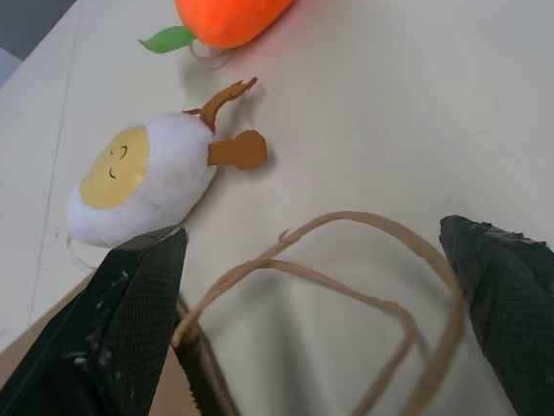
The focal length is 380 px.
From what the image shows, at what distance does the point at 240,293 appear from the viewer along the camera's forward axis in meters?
0.167

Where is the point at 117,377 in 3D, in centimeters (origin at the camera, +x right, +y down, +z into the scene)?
(-2.6, 2.8, 6.3)

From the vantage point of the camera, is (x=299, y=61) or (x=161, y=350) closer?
(x=161, y=350)

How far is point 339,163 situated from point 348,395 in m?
0.089

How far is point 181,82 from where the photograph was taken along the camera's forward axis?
0.874ft

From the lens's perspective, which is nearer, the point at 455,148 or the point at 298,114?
the point at 455,148

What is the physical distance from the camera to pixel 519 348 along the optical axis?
0.070 m

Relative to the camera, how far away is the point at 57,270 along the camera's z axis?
278 millimetres

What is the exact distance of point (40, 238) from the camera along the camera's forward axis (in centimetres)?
31.6

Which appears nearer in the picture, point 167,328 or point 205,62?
point 167,328

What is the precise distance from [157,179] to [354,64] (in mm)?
107

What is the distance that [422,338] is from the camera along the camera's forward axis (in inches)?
4.60

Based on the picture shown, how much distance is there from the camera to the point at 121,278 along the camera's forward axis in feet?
0.227

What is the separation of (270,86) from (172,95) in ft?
0.304

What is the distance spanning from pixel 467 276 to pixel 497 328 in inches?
0.58

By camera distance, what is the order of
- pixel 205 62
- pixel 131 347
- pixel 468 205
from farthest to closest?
pixel 205 62, pixel 468 205, pixel 131 347

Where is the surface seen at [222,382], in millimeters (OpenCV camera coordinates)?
(-22, 71, 156)

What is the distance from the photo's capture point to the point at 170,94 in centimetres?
27.1

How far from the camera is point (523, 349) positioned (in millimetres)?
68

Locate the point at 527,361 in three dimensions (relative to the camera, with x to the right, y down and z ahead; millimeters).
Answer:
(46, 28, 68)

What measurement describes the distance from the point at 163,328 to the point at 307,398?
7.5cm

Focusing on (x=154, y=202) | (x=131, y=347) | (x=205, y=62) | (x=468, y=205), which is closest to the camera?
(x=131, y=347)

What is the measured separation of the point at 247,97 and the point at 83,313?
0.572ft
